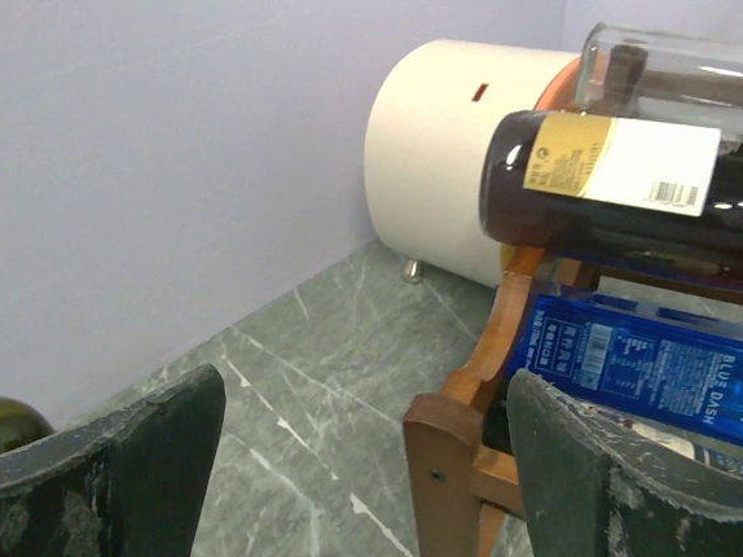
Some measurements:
### How far ahead, along the approach direction, is the bright blue bottle located at (x=721, y=389) from the gripper fingers?
1) 86 mm
2) 52 mm
1

### Sideways, where's the reddish-brown wooden wine rack located at (x=448, y=492) compared to the fingertips?
1) right by 33 mm
2) left by 33 mm
1

### my fingertips and the white cylinder located at (x=435, y=157): how far apart?
1) 197 mm
2) 47 mm
3) 404 mm
4) 96 mm
3

